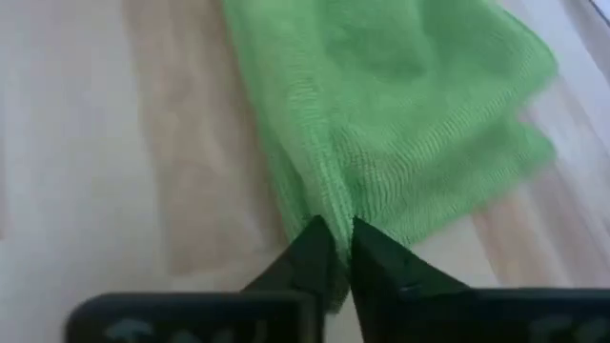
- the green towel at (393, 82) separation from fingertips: 8.2 cm
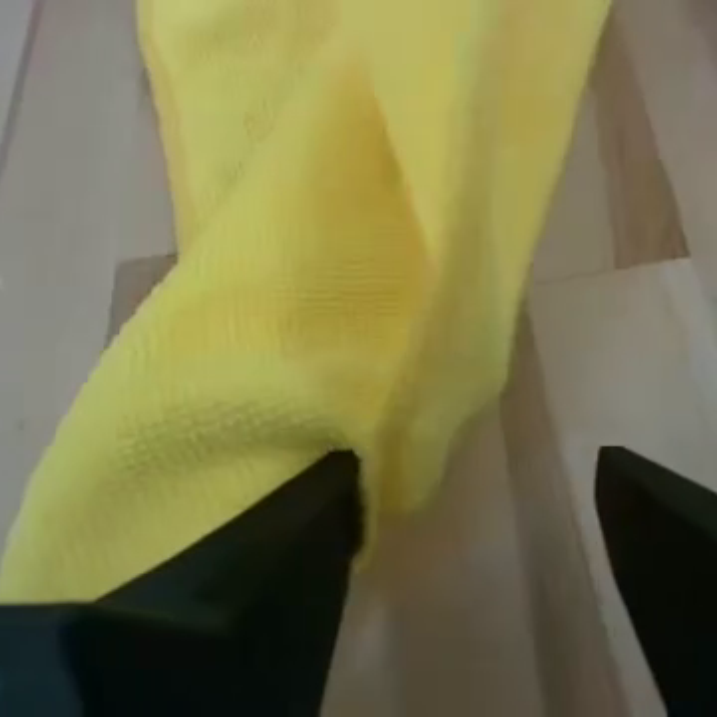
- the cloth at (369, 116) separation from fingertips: 8.2 cm
